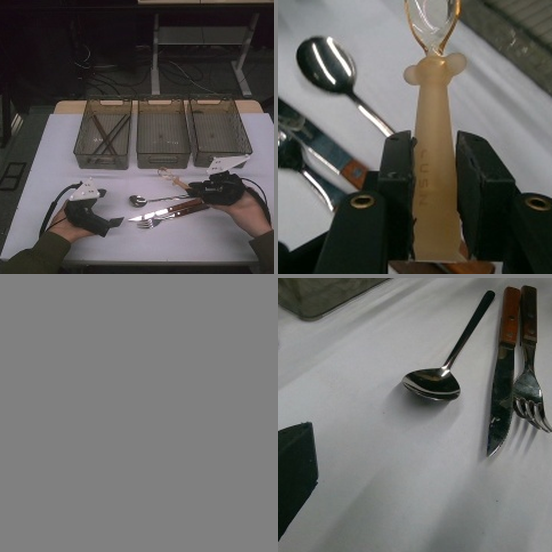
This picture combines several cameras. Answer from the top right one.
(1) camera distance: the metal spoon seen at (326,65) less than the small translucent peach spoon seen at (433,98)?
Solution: No
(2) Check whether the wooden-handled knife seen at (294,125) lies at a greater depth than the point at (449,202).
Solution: Yes
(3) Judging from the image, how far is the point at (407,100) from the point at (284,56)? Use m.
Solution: I get 0.116 m.
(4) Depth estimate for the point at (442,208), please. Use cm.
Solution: Approximately 7.8 cm.
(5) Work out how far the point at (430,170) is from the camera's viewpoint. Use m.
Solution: Estimated at 0.081 m.
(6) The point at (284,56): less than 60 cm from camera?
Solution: Yes
